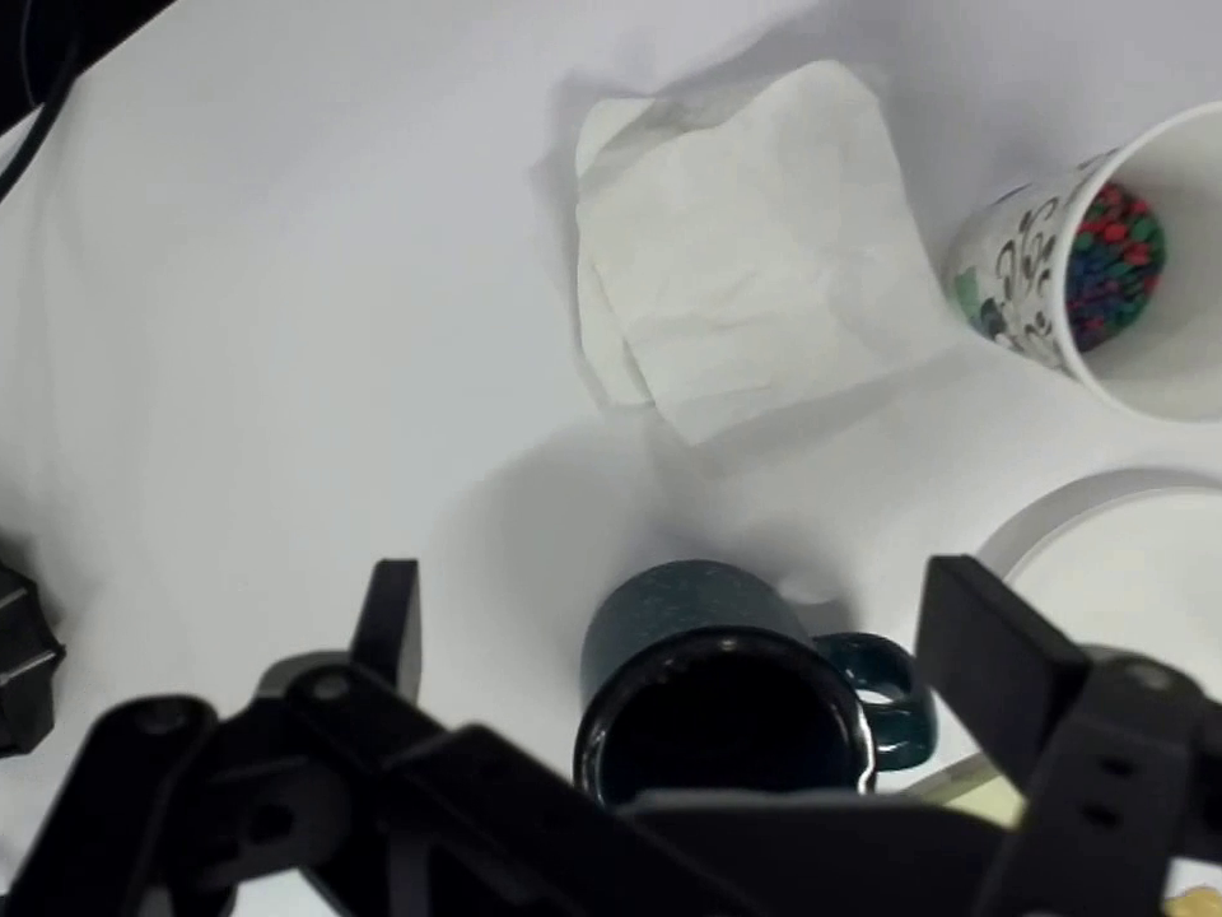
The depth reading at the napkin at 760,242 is 36.1 centimeters.
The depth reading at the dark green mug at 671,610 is 33.8 centimeters.
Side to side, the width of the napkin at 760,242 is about 12.5 centimeters.
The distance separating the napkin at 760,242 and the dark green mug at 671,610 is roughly 14.6 centimeters.
